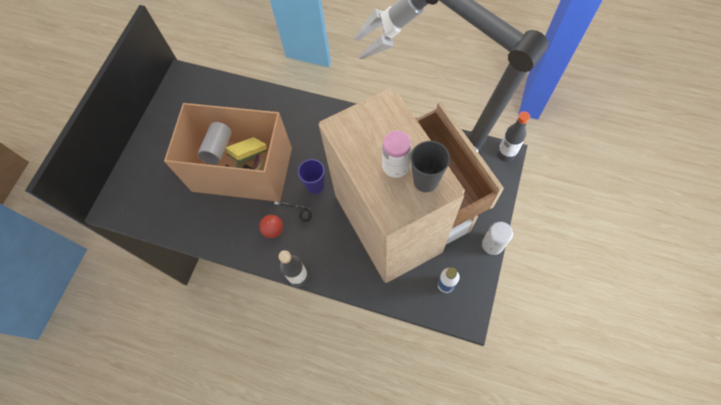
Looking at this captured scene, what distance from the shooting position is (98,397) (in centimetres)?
225.5

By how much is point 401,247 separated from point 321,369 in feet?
4.182

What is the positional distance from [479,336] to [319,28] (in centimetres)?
186.2

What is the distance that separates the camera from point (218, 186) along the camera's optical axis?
1542mm

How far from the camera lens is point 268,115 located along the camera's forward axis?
1482 mm

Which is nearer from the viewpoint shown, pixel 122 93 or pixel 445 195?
pixel 445 195

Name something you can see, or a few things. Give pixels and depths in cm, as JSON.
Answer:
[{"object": "sponge", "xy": [245, 149], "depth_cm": 148.8}, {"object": "can", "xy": [497, 238], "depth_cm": 138.8}, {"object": "bottle", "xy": [293, 269], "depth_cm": 134.1}]

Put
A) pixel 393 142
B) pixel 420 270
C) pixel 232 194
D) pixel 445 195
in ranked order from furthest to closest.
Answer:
1. pixel 232 194
2. pixel 420 270
3. pixel 445 195
4. pixel 393 142

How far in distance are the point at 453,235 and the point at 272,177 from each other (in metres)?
0.567

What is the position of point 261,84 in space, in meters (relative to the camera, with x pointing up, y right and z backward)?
(0.426, -0.359, -1.774)

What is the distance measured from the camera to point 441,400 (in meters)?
2.184

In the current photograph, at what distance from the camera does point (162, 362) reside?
230.2 cm

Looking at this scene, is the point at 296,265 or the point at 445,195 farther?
the point at 296,265

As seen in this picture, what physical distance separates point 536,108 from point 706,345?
1.368 meters

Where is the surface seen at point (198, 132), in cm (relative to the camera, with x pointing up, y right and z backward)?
(23.1, -53.3, -161.2)

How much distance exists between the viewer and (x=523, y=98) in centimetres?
269.0

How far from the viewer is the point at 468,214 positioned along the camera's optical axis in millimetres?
1330

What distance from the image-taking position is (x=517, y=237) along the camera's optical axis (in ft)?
8.051
